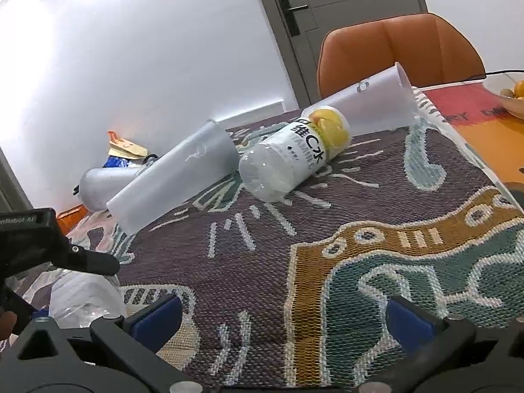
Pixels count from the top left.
If you trim the photo inward from its right edge, which gets cut off first, the long cup located at <204, 158> or the plastic bottle located at <297, 150>?
[1] the long cup
[2] the plastic bottle
[2]
Which direction, left or right as seen by the camera, moves the long cup located at <204, 158> horizontally farther from the plastic bottle located at <297, 150>?
[1] right
[2] left
[2]
